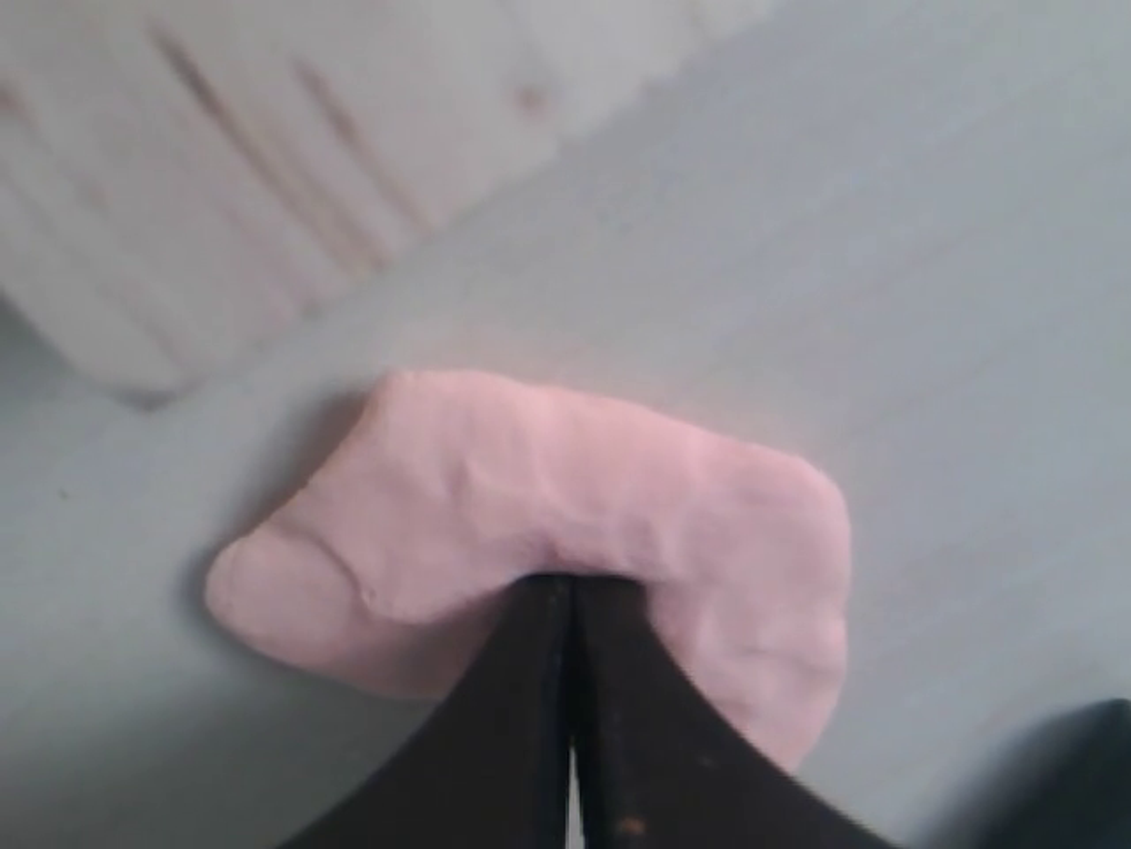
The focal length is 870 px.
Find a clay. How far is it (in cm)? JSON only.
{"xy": [472, 481], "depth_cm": 9.6}
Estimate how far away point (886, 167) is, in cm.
9.6
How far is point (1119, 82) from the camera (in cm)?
9.5
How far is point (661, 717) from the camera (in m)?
0.081
